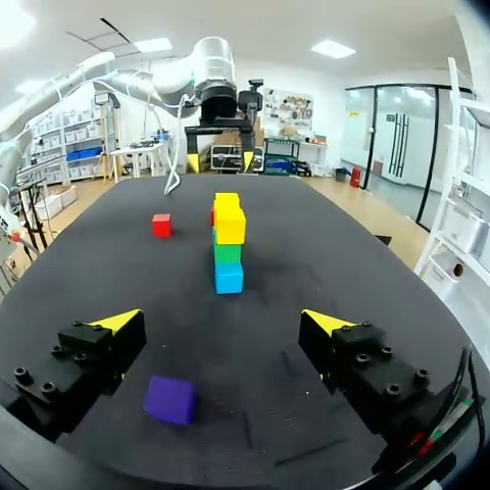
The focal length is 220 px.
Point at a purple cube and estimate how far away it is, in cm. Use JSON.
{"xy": [169, 398], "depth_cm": 11.0}
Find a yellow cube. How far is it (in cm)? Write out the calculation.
Position in the image: (229, 218)
Edge pixels: (215, 225), (245, 225)
Size in pixels = 245 - 215 = 30 px
Real size ≈ 3.1 cm
Depth = focal length * real size / size in pixels = 220 * 3.1 / 30 = 22.7 cm
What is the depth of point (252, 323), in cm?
21.2
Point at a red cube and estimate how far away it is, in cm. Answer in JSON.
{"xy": [160, 222], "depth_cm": 35.3}
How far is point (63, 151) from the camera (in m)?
3.381
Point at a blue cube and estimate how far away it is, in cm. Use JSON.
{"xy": [229, 275], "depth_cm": 23.8}
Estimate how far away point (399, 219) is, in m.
2.617
